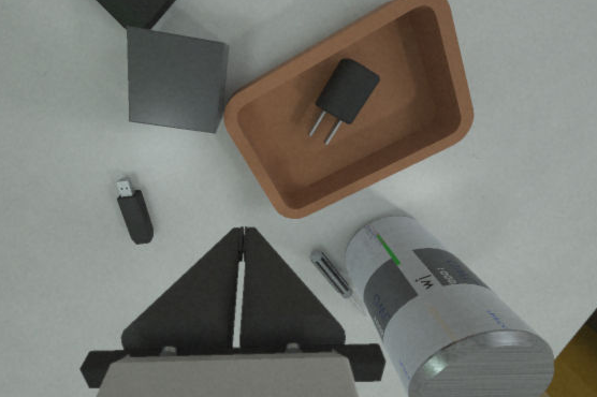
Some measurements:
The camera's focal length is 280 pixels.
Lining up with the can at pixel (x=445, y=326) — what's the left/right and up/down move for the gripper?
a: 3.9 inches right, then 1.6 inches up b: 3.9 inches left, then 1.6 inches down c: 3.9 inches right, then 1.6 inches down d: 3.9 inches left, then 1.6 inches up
c
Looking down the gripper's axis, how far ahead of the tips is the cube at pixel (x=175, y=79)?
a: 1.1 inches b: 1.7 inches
a
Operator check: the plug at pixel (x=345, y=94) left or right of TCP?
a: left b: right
b
